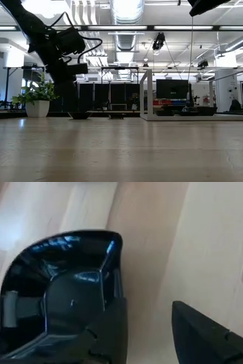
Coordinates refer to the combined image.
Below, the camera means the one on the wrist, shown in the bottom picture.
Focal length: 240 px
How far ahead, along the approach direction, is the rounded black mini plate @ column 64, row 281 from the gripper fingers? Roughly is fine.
Around 5 centimeters to go.
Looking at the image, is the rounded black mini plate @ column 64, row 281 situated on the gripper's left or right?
Easy: left.
